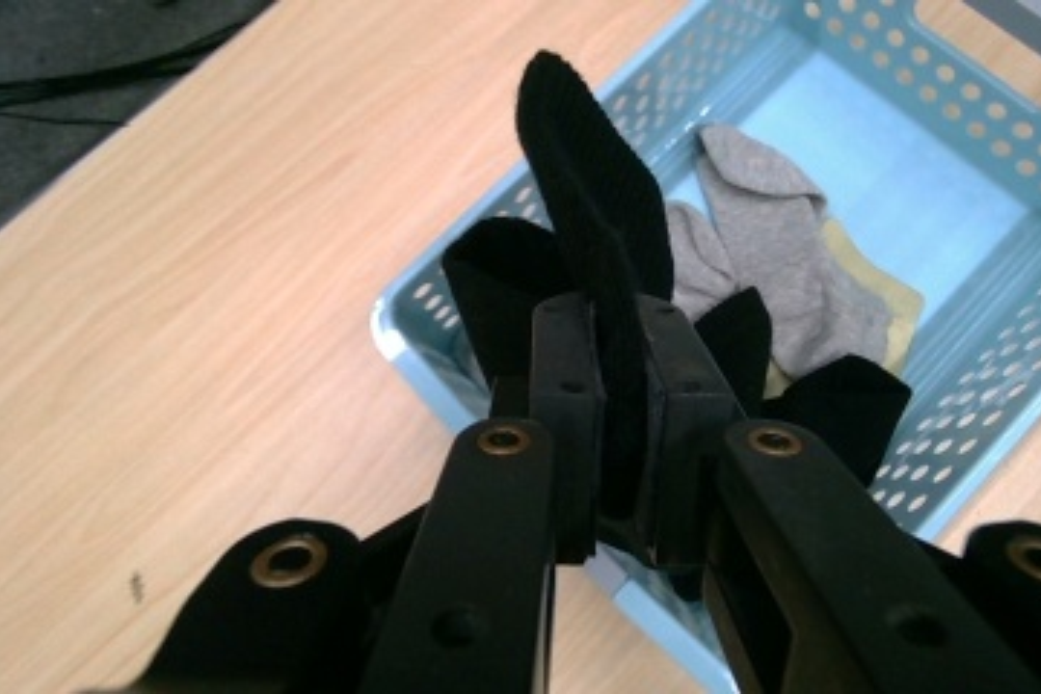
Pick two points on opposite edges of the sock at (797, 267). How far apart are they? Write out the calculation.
Real size: about 12.9 cm
Endpoints: (728, 129), (841, 354)
Size in pixels = sqrt((841 - 728)^2 + (354 - 129)^2) = 252 px
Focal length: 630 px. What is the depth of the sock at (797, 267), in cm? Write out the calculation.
Depth = focal length * real size / size in pixels = 630 * 12.9 / 252 = 32.2 cm
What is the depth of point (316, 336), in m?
0.338
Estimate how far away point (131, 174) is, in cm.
36.4
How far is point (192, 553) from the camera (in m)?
0.319
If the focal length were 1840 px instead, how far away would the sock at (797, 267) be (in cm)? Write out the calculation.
Depth = focal length * real size / size in pixels = 1840 * 12.9 / 252 = 94.2 cm
